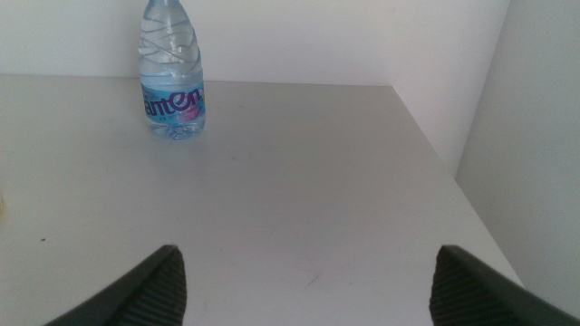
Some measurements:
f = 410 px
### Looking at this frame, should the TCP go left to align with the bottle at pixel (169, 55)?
yes

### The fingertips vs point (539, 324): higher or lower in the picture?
higher

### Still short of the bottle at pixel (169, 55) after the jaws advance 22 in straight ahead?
no

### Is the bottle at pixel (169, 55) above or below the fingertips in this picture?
above

